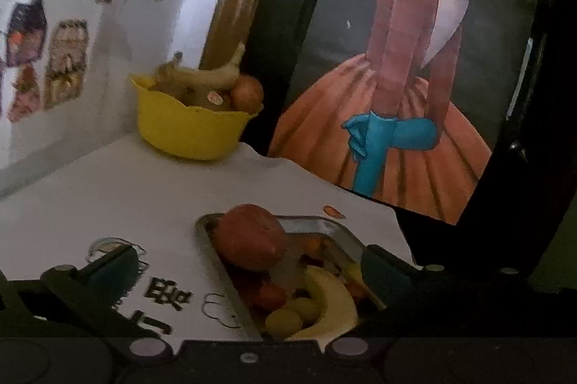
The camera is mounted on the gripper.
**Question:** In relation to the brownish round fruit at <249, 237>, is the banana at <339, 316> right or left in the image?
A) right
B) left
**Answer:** A

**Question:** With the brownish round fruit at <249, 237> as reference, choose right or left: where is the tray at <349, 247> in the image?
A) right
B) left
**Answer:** A

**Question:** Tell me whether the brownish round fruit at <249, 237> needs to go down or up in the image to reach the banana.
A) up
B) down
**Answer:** B

